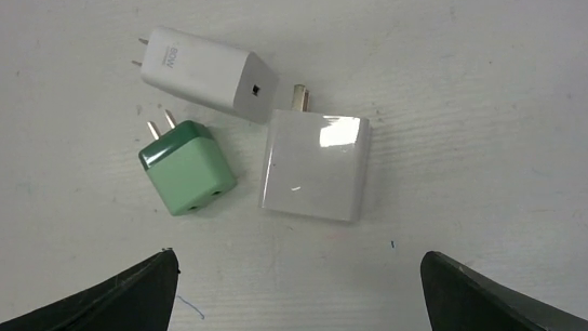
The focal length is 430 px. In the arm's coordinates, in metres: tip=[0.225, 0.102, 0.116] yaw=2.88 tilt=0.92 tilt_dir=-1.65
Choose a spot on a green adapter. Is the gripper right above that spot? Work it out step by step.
Green adapter: pixel (184, 163)
Going straight down, the gripper lands at: (343, 244)
Offset right in the picture ≈ -0.088 m
Offset up in the picture ≈ 0.047 m
Picture right, in the arm's axes = (cos(yaw), sin(yaw)) = (cos(2.88), sin(2.88)) = (-0.966, 0.259)
Picture up, in the arm's axes = (-sin(yaw), cos(yaw)) = (-0.259, -0.966)
Move = offset right * picture right + offset up * picture up = -0.088 * (-0.966, 0.259) + 0.047 * (-0.259, -0.966) = (0.073, -0.068) m
Target = tip + move = (0.225, 0.102) + (0.073, -0.068) = (0.298, 0.034) m
Length of the move = sqrt(0.073^2 + (-0.068)^2) = 0.100 m
Lined up (within 0.02 m)? 0.100 >= 0.02, so no
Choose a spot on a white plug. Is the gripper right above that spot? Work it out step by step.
White plug: pixel (215, 75)
Going straight down, the gripper lands at: (343, 244)
Offset right in the picture ≈ -0.055 m
Offset up in the picture ≈ 0.086 m
Picture right, in the arm's axes = (cos(yaw), sin(yaw)) = (cos(2.88), sin(2.88)) = (-0.966, 0.259)
Picture up, in the arm's axes = (-sin(yaw), cos(yaw)) = (-0.259, -0.966)
Move = offset right * picture right + offset up * picture up = -0.055 * (-0.966, 0.259) + 0.086 * (-0.259, -0.966) = (0.031, -0.097) m
Target = tip + move = (0.225, 0.102) + (0.031, -0.097) = (0.256, 0.005) m
Length of the move = sqrt(0.031^2 + (-0.097)^2) = 0.102 m
Lined up (within 0.02 m)? 0.102 >= 0.02, so no
